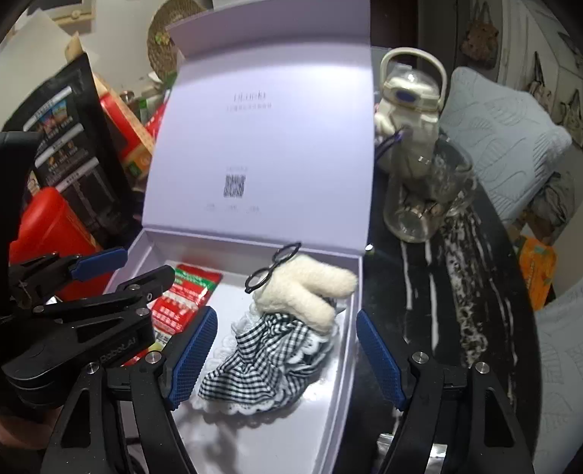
Next, the distance between point column 304, row 361 and point column 359, row 204. In m, please. Digits only.
0.118
Distance of point column 108, row 150 relative to point column 338, row 222 (m)? Digits only.
0.270
How far does point column 299, row 131 lie from the point of view of this shot (m)? Digits only.
0.181
